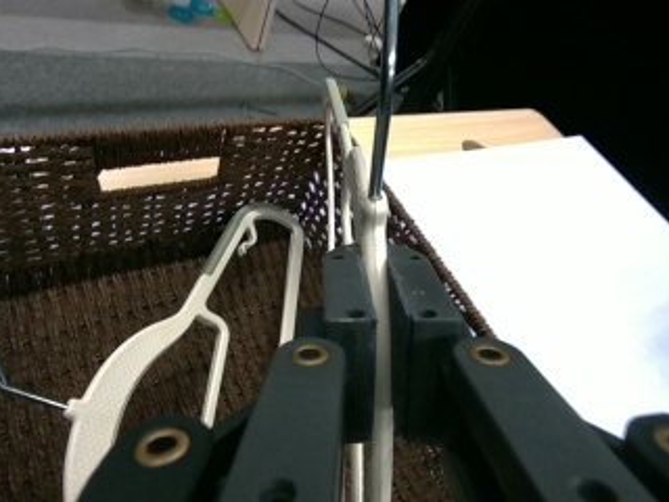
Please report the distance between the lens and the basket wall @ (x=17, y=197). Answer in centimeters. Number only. 25.7
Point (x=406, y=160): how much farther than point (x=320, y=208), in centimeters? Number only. 18.1
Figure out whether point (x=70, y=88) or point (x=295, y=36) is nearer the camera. point (x=70, y=88)
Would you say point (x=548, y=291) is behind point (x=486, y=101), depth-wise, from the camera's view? No
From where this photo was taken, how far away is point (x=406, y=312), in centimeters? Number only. 7.9
